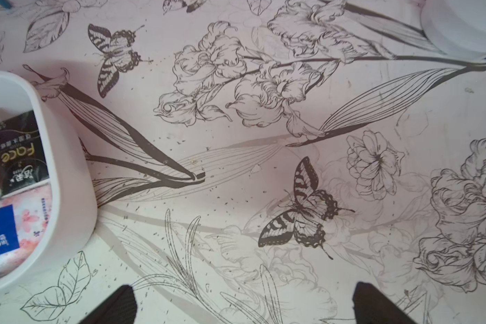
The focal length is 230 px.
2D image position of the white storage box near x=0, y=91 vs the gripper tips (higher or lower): Higher
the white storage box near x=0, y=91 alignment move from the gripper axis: Left 21.4 centimetres, then up 5.2 centimetres
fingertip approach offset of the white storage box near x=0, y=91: 14.2 centimetres
